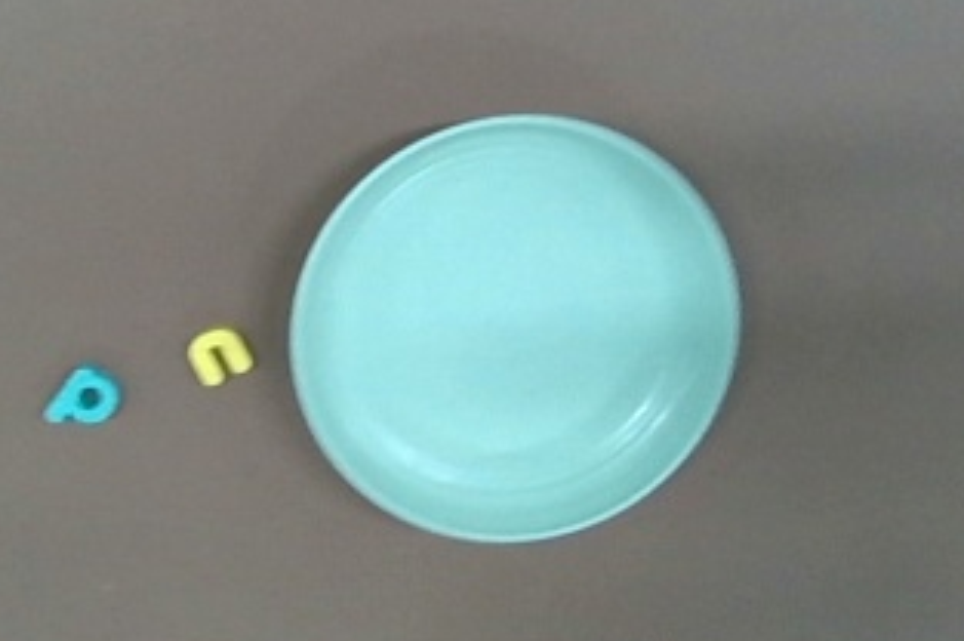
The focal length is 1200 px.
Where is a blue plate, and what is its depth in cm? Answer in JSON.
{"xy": [512, 306], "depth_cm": 54.6}
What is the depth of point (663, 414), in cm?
55.0
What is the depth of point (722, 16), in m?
0.519
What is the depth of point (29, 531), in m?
0.572
